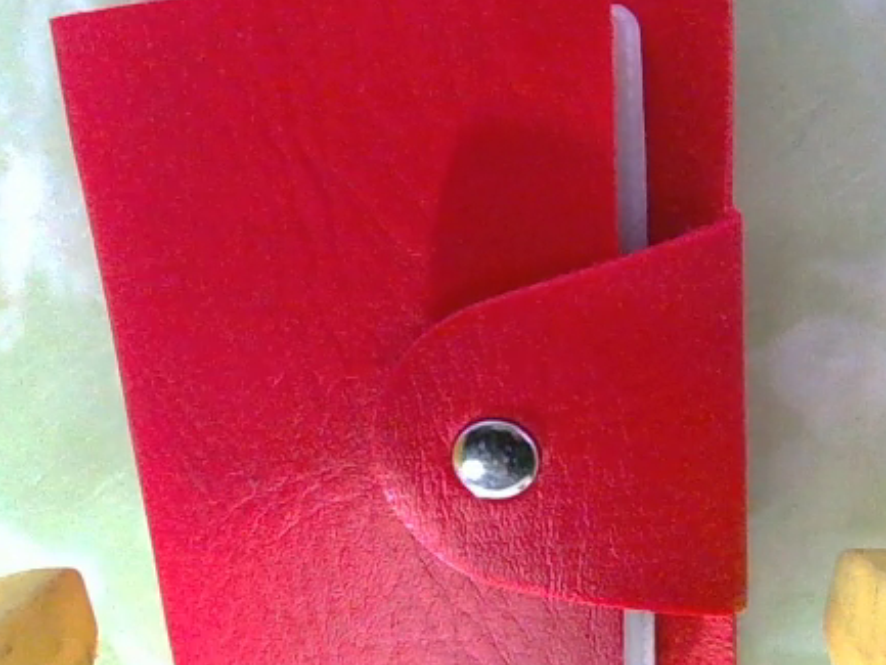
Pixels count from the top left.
<question>The red card holder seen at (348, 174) — how far ahead of the fingertips along the approach axis? No need to be exact. Tell me briefly.</question>
<answer>Roughly 9 mm.</answer>
<question>What vertical offset, in the gripper frame, lies between the red card holder and the gripper's approach axis? No need to be exact. Tell me briefly.</question>
<answer>Go 48 mm up.</answer>
<question>Give me the side offset to the red card holder, measured from the fingertips. No need to be exact. Tell me briefly.</question>
<answer>About 11 mm left.</answer>
